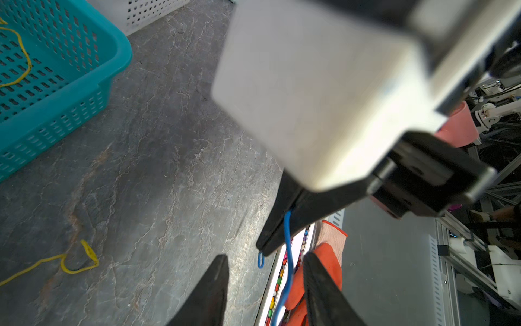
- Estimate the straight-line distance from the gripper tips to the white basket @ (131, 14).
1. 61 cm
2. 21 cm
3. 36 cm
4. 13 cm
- 3. 36 cm
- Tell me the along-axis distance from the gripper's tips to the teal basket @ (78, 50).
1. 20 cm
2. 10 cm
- 1. 20 cm
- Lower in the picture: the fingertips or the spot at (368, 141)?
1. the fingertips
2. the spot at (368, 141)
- 1. the fingertips
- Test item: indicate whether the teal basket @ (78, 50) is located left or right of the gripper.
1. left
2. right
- 1. left
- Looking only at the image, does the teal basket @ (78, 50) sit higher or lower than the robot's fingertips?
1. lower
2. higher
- 2. higher
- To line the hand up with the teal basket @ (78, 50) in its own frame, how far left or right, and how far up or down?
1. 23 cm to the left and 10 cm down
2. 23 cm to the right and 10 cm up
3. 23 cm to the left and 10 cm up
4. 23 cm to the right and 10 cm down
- 3. 23 cm to the left and 10 cm up
